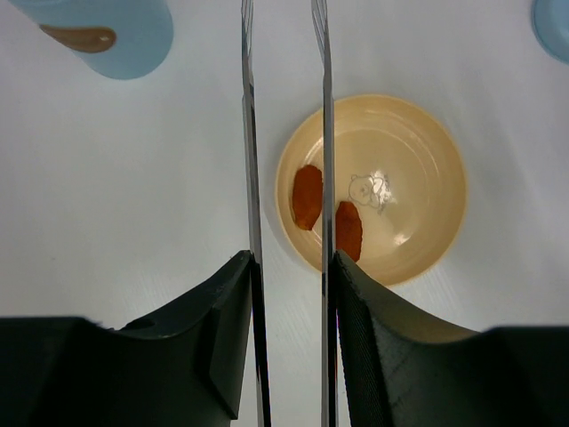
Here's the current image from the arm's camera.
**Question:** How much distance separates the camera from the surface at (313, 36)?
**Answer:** 37.7 centimetres

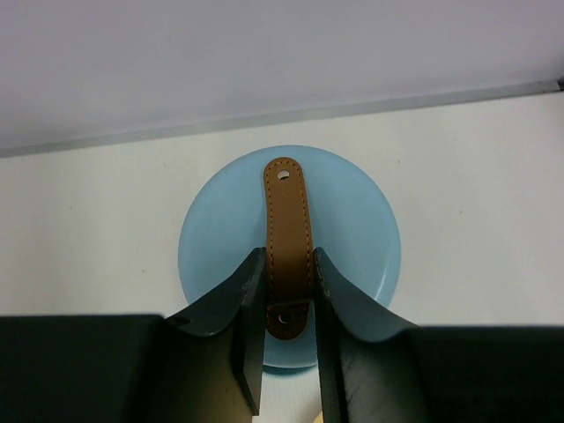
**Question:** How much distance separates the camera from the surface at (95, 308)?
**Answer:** 41.2 centimetres

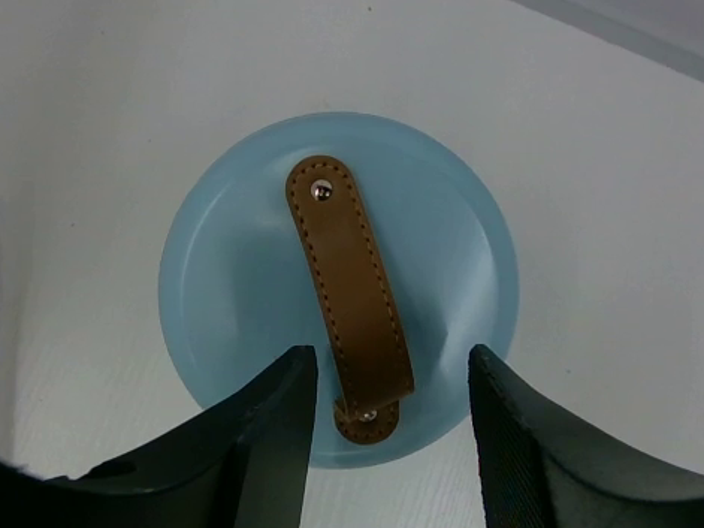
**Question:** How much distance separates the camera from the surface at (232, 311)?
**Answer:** 16.3 centimetres

